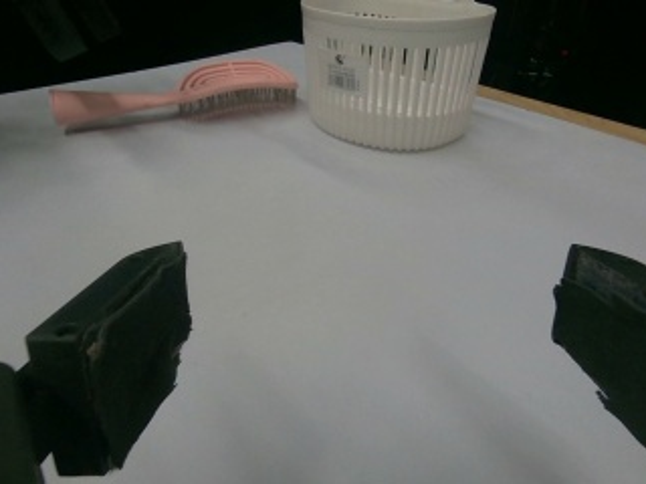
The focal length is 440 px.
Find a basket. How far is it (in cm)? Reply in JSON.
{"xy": [394, 69], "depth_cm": 31.8}
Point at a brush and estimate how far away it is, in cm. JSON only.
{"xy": [172, 95], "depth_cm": 40.4}
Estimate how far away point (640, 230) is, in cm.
27.4
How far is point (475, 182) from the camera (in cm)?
32.4
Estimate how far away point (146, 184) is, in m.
0.322
